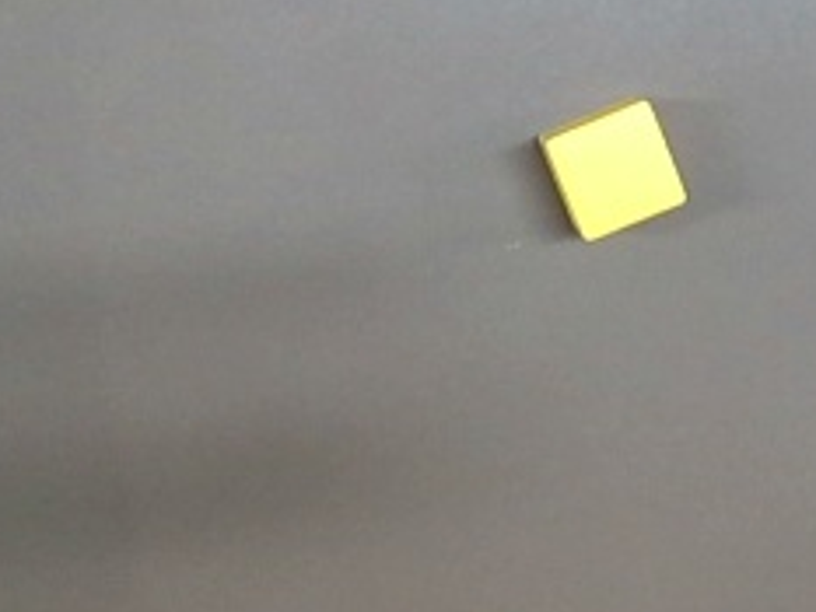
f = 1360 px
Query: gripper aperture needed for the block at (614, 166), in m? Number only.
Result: 0.053
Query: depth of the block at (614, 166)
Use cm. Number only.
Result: 61.8
